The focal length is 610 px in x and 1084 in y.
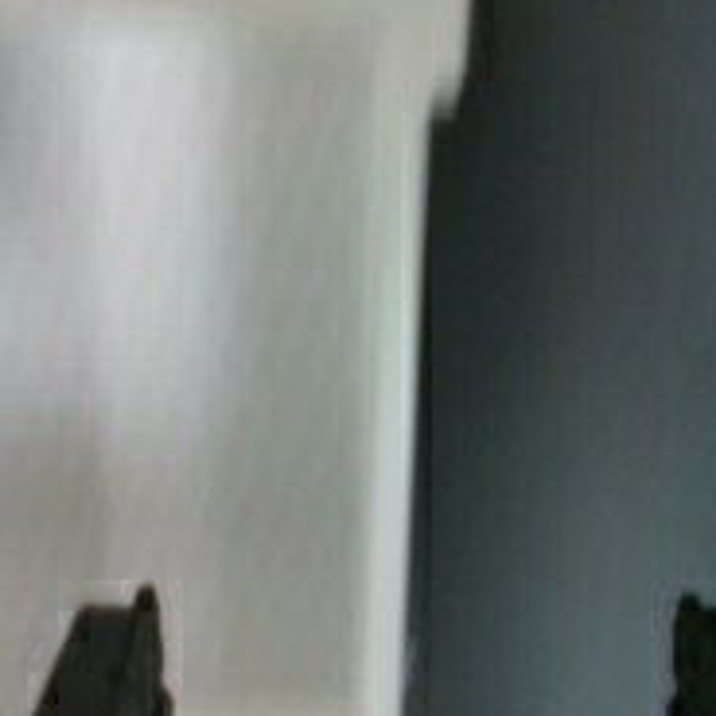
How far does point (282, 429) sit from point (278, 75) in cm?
4.2

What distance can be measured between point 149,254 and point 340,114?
4.2cm

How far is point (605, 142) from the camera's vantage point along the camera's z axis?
0.397ft

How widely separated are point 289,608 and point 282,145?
2.29 inches

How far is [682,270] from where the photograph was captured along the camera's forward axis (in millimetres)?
125

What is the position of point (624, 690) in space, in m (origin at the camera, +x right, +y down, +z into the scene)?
(0.061, 0.043, 0.142)

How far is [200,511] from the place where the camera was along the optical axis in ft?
0.444

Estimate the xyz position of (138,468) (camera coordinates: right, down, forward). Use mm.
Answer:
(-47, 13, 133)

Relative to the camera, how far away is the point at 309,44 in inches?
4.67

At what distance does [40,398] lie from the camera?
131mm

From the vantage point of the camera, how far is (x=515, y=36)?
0.118 meters

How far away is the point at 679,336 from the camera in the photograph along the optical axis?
12.7cm

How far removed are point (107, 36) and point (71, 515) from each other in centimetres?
5.8

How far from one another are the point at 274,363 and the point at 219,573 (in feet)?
0.099

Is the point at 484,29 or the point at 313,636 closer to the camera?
the point at 484,29

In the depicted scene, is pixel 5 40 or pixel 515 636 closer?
pixel 5 40

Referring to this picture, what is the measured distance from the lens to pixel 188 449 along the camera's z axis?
5.22 inches

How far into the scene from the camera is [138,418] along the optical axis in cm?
13.1

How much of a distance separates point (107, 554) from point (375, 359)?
63mm

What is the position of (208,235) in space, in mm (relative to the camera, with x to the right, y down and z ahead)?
(-30, -14, 125)
